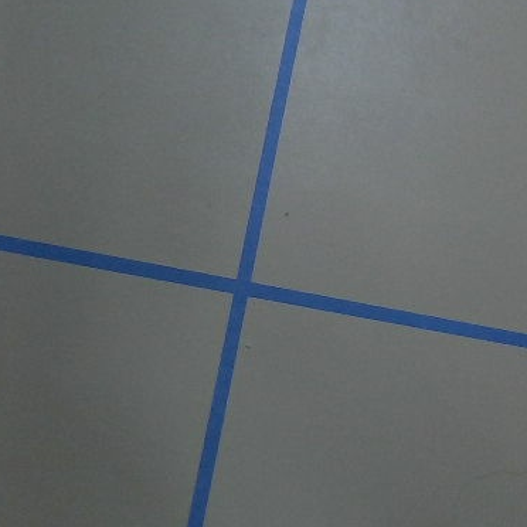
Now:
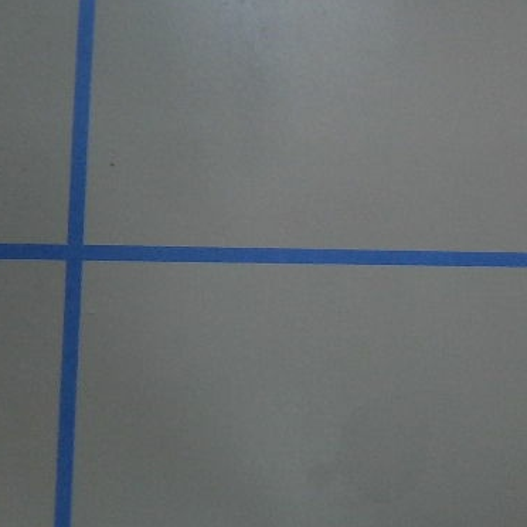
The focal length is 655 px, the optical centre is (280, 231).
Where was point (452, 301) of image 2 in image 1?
out of view
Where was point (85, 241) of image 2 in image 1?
[253, 279]
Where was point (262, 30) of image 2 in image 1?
[431, 118]
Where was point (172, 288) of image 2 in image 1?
[323, 334]
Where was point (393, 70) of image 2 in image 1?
out of view
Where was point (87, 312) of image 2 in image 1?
[244, 344]
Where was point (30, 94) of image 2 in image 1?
[225, 141]
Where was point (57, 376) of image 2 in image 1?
[209, 400]
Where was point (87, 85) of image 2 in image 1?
[274, 141]
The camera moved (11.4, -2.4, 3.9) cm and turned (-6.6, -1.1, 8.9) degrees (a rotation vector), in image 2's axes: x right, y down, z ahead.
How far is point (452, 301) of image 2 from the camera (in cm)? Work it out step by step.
In image 1: out of view, so can't triangulate
Depth by eye ≈ 44.2 cm
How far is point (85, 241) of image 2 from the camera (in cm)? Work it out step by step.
In image 1: (253, 279)
Lens distortion: small
Corrected for the turn = (253, 279) rotated by (6.6, 1.1, -8.9) degrees = (267, 206)
Parallax in x = 267 - 85 = 182 px
Pixels from centre = 267 - 280 = -13 px
Depth = (focal length * move right - pixels from centre * move ahead) / parallax = (655 * 11.4 - (-13) * 3.9) / 182 = (7467 - (-50.7)) / 182 = 7517.7 / 182 = 41.3 cm
